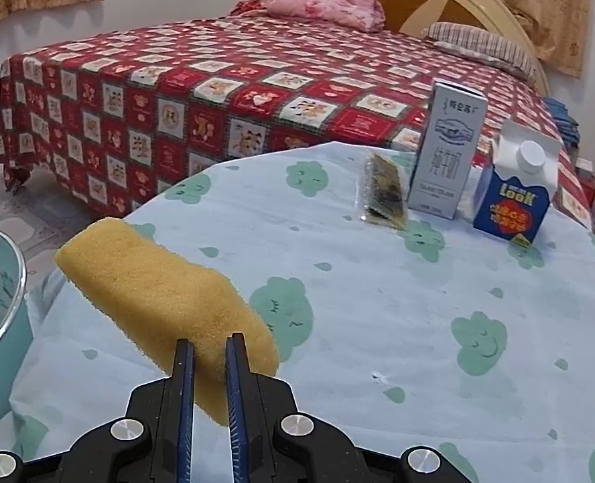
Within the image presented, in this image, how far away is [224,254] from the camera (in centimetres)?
30.8

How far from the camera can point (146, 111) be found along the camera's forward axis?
32.67 inches

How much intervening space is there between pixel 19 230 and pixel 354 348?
1392 millimetres

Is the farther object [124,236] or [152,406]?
[124,236]

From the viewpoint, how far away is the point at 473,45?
1844 millimetres

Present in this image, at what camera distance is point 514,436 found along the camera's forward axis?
0.213 meters

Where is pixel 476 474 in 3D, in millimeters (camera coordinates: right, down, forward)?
(108, 127, 192)

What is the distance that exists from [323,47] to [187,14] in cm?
196.9

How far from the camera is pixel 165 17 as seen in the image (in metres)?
2.547

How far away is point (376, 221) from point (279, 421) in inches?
12.69

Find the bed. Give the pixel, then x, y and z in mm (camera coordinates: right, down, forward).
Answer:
(243,82), at (-94, -308, 755)

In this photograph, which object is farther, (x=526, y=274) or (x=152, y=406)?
(x=526, y=274)

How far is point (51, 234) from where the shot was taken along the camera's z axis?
122.7cm

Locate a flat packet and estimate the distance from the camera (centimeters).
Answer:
(384, 192), 39.9 centimeters

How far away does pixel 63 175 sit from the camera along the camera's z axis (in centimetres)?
114.3

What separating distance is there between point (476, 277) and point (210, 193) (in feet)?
0.816

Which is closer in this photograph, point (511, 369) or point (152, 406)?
point (152, 406)

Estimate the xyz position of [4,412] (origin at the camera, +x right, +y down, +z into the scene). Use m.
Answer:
(-0.206, 0.128, 0.226)

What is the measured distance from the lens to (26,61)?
99.6 centimetres

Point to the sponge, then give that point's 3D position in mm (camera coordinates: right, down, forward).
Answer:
(163, 296), at (-42, 17, 125)
